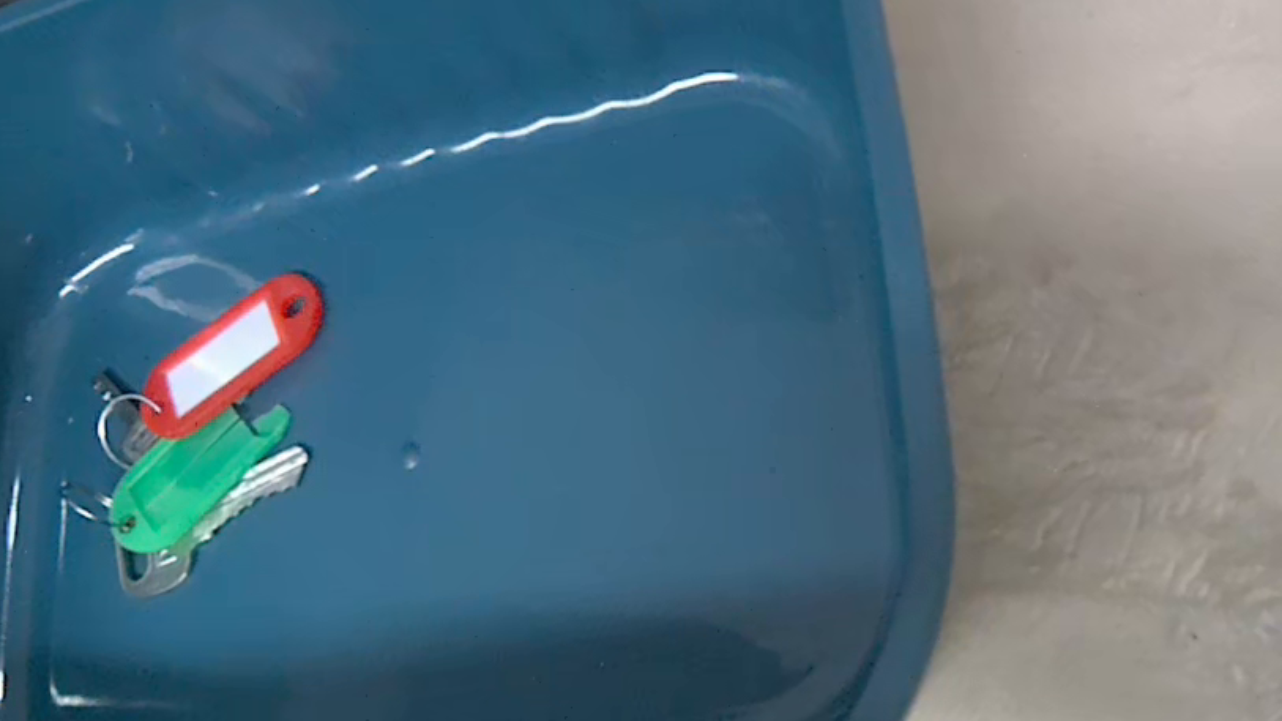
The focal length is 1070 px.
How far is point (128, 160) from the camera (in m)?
0.256
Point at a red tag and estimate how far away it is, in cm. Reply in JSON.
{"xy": [262, 335], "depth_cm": 25.3}
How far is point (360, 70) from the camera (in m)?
0.235
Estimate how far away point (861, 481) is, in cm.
20.7
